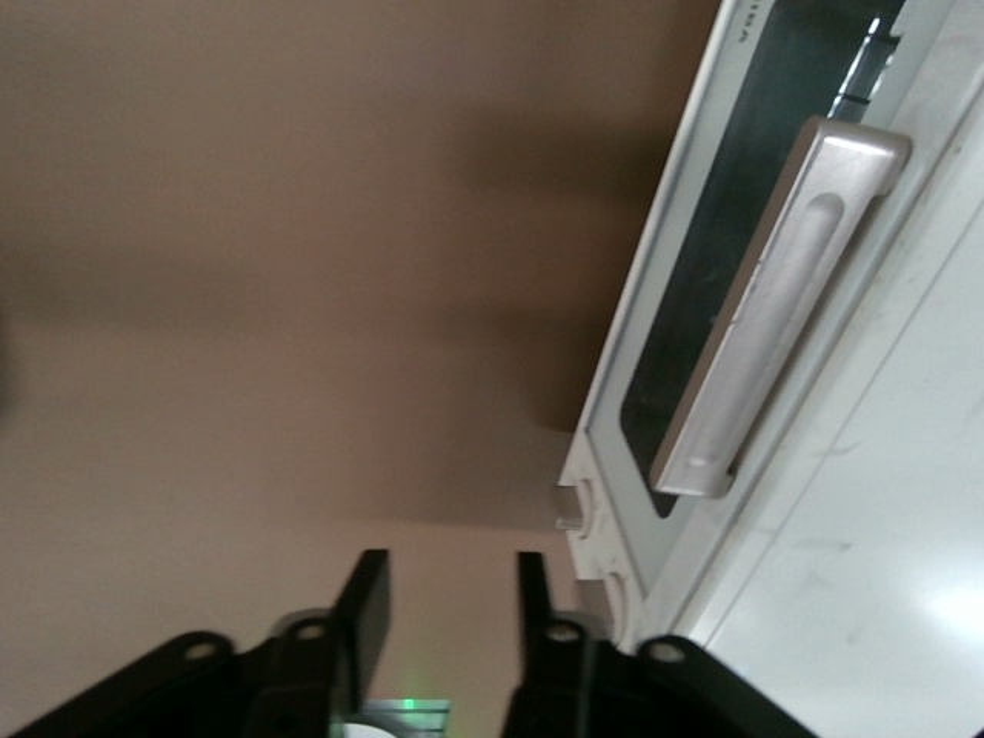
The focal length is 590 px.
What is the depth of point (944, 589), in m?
0.241
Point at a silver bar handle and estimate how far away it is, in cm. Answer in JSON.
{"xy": [841, 165], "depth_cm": 16.0}
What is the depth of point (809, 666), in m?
0.262
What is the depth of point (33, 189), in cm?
31.4
